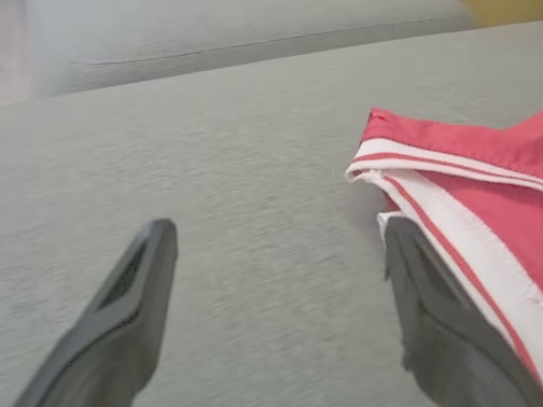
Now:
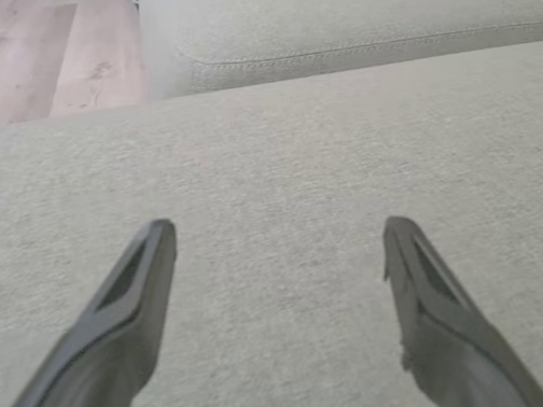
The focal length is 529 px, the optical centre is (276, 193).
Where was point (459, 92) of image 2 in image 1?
[312, 84]
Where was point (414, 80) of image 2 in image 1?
[275, 74]
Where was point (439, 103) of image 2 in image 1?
[291, 95]
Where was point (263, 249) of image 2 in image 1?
[108, 230]
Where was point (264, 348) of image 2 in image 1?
hidden
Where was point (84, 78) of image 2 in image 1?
out of view
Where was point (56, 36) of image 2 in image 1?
out of view
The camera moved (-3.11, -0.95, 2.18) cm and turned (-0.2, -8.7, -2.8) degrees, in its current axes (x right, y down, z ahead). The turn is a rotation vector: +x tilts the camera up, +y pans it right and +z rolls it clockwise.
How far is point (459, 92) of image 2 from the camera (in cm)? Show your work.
Match in image 1: (312, 84)
Lens distortion: small
With the camera's turn undone = (312, 84) rotated by (0.2, 8.7, 2.8) degrees = (400, 83)
Disparity in x = 400 - 459 = -59 px
Pixels from centre = 400 - 276 = 124 px
Depth = (focal length · move right - pixels from centre · move ahead) / disparity = (529 · (-3.11) - 124 · 2.18) / (-59) = (-1645.19 - 270.32) / (-59) = -1915.51 / (-59) = 32.5 cm
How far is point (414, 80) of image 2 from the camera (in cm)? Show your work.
Match in image 1: (275, 74)
Lens distortion: small
With the camera's turn undone = (275, 74) rotated by (0.2, 8.7, 2.8) degrees = (362, 73)
Disparity in x = 362 - 414 = -52 px
Pixels from centre = 362 - 276 = 86 px
Depth = (focal length · move right - pixels from centre · move ahead) / disparity = (529 · (-3.11) - 86 · 2.18) / (-52) = (-1645.19 - 187.48) / (-52) = -1832.67 / (-52) = 35.2 cm
